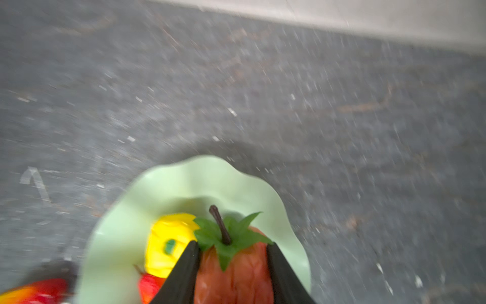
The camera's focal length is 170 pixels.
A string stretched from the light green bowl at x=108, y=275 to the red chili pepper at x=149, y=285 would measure 4.3 centimeters.
